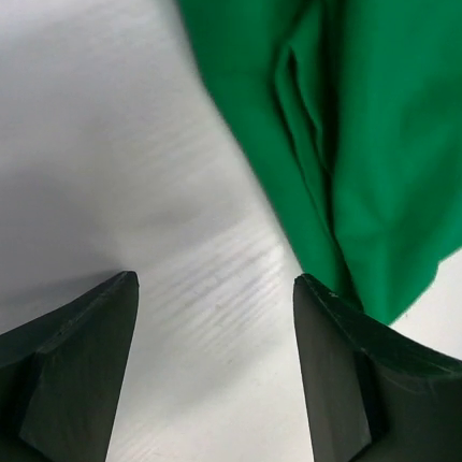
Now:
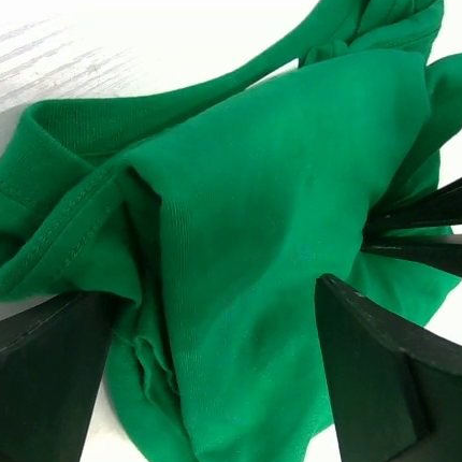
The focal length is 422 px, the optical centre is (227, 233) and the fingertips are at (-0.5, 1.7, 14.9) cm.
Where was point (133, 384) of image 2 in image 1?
[282, 146]
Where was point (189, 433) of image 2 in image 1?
[333, 216]
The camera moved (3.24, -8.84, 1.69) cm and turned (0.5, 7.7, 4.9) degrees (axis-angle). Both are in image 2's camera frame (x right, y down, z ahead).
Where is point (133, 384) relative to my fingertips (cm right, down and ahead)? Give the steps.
Match in image 1: (282, 146)
Lens distortion: small
With the camera's turn undone = (282, 146) rotated by (-0.5, -7.7, -4.9) degrees = (218, 149)
Disparity in y = 149 − 384 = -235 px
Pixels from centre = 149 − 233 = -84 px
Depth = (focal length × move down − pixels from centre × move ahead) / disparity = (422 × (-8.84) − (-84) × 1.69) / (-235) = (-3730.48 − (-141.96)) / (-235) = -3588.52 / (-235) = 15.3 cm
Right of the camera = (x − centre x) × depth / focal length = (133 − 227) × 15.3 / 422 = -3.4 cm
Down from the camera = (y − centre y) × depth / focal length = (384 − 233) × 15.3 / 422 = 5.5 cm
Offset = (right, down, depth) − fingertips = (-3.4, 5.5, 15.3) − (-0.5, 1.7, 14.9) = (-2.9, 3.8, 0.4) cm
Between the fingers? no
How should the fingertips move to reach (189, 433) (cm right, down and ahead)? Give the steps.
Match in image 1: (333, 216)
Lens distortion: small
With the camera's turn undone = (333, 216) rotated by (-0.5, -7.7, -4.9) degrees = (273, 214)
Disparity in y = 214 − 433 = -219 px
Pixels from centre = 214 − 233 = -19 px
Depth = (focal length × move down − pixels from centre × move ahead) / disparity = (422 × (-8.84) − (-19) × 1.69) / (-219) = (-3730.48 − (-32.11)) / (-219) = -3698.37 / (-219) = 16.9 cm
Right of the camera = (x − centre x) × depth / focal length = (189 − 227) × 16.9 / 422 = -1.5 cm
Down from the camera = (y − centre y) × depth / focal length = (433 − 233) × 16.9 / 422 = 8.0 cm
Offset = (right, down, depth) − fingertips = (-1.5, 8.0, 16.9) − (-0.5, 1.7, 14.9) = (-1.0, 6.3, 2.0) cm
Between the fingers? no
